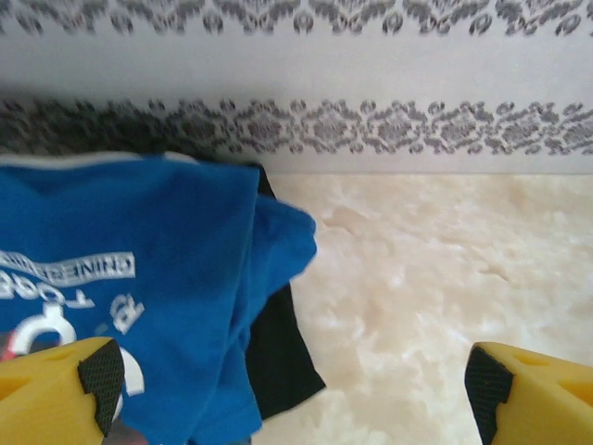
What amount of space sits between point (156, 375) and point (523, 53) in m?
0.32

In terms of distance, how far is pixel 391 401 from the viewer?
30.3cm

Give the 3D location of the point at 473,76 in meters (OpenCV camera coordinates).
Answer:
(0.143, -0.116, 0.281)

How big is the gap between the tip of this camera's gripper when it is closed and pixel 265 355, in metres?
0.20

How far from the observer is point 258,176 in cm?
21.1

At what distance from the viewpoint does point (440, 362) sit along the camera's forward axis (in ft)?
1.04

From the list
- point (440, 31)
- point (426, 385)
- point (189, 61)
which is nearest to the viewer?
point (440, 31)

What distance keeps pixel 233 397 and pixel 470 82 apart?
0.28 meters

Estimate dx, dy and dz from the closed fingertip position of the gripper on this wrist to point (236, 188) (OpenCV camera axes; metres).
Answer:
(-0.031, -0.055, 0.109)

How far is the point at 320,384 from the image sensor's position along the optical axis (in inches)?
11.13

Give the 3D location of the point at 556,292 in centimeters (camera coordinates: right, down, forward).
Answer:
(25.4, 6.4, 34.4)

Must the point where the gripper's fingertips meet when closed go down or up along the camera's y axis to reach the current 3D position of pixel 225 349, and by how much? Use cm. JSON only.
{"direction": "down", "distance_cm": 2.8}

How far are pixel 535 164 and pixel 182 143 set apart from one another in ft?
1.21

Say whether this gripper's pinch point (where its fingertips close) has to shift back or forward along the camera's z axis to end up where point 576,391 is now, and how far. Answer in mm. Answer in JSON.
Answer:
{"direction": "back", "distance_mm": 23}

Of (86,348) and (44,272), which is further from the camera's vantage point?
(44,272)

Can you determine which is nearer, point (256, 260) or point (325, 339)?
point (256, 260)

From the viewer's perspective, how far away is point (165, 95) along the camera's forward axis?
29.6 cm

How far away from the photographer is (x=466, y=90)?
0.965ft

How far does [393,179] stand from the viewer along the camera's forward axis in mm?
395

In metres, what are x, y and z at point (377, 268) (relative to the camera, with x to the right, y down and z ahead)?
(0.084, 0.041, 0.352)

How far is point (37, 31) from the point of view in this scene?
24.2 centimetres

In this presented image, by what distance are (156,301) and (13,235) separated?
0.245 feet

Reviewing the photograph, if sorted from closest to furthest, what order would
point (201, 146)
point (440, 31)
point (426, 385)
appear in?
point (440, 31)
point (426, 385)
point (201, 146)

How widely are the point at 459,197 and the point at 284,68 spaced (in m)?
0.23

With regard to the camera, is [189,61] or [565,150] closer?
[189,61]

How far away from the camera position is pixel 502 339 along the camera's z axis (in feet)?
1.07

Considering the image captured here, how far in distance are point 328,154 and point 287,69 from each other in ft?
0.36
